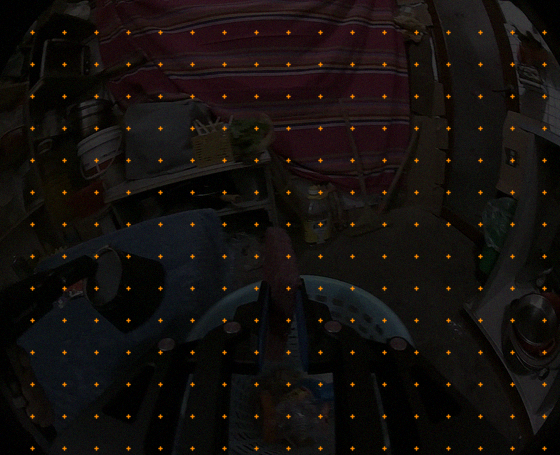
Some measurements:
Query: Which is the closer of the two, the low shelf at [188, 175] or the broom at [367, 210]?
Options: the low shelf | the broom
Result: the low shelf
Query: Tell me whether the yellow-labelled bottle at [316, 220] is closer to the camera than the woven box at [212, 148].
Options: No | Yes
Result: No
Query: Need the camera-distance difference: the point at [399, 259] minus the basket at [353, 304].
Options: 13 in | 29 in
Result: 29 in
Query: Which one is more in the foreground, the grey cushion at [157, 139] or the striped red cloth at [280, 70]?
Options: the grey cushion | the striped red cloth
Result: the grey cushion
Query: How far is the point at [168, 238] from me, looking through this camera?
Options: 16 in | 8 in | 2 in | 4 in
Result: 16 in
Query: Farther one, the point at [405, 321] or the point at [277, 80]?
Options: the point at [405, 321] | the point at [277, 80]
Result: the point at [277, 80]
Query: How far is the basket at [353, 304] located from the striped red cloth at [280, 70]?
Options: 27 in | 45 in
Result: 45 in
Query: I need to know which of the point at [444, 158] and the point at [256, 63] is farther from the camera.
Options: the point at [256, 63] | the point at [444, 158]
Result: the point at [444, 158]
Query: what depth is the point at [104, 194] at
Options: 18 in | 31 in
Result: 31 in
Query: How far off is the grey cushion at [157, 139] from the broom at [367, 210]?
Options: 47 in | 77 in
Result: 47 in
